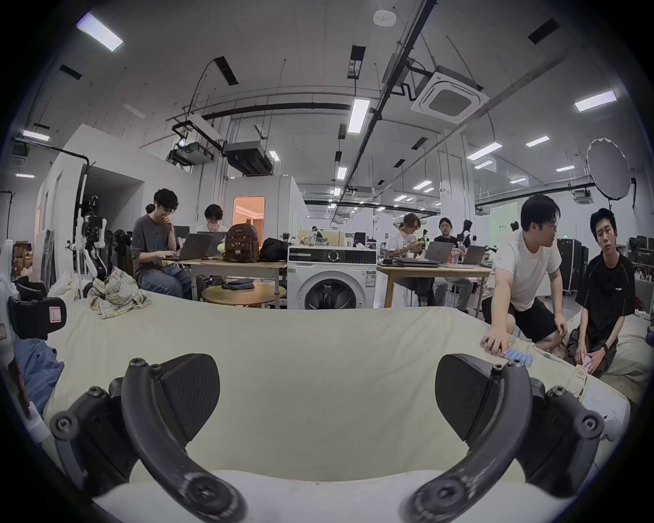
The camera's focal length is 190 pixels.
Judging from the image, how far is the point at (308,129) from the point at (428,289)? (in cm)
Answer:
645.4 centimeters.
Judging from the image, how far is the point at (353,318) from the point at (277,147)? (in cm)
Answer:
751.3 centimeters.
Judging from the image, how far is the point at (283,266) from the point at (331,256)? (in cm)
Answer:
31.2 centimeters.
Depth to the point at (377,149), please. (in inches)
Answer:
264.5 inches.
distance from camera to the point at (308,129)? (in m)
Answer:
5.714 meters.
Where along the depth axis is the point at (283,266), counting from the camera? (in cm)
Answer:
121.3 centimeters.
